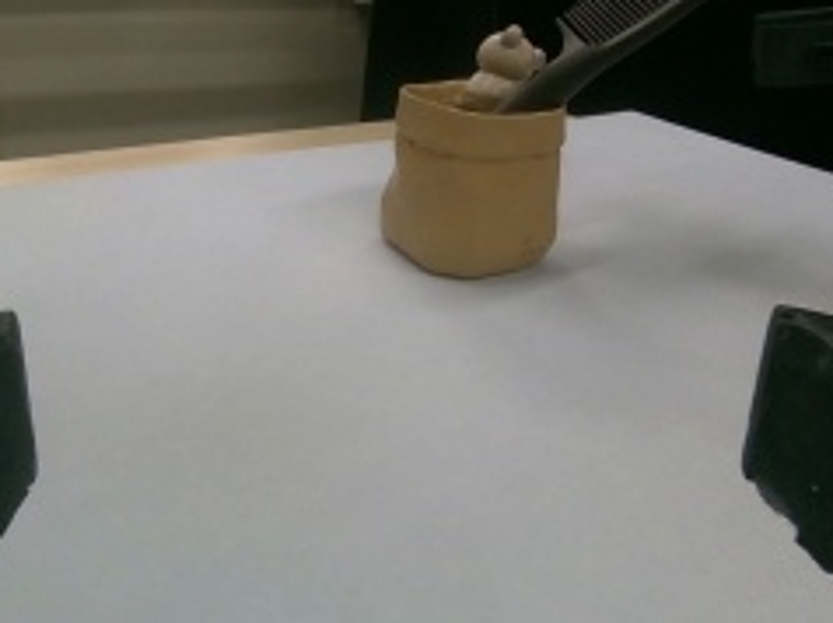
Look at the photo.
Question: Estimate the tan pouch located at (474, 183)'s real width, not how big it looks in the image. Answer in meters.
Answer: 0.077

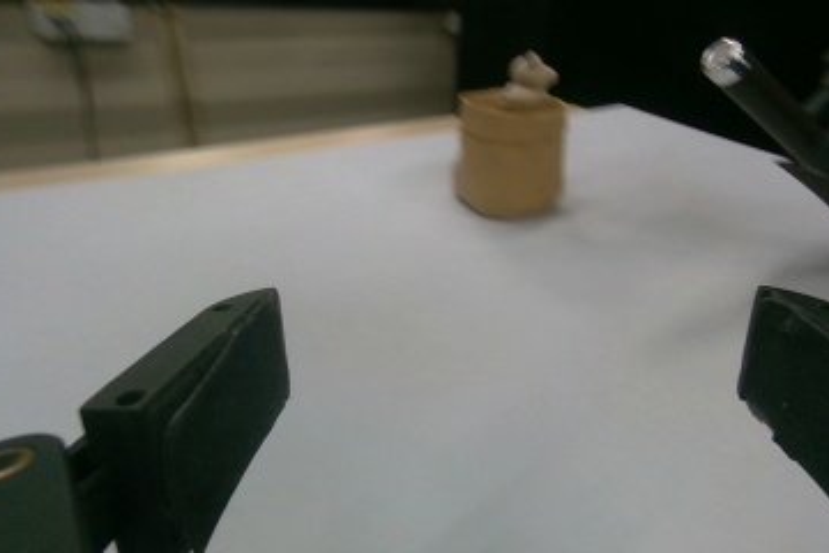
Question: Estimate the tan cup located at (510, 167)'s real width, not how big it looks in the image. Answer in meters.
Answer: 0.073

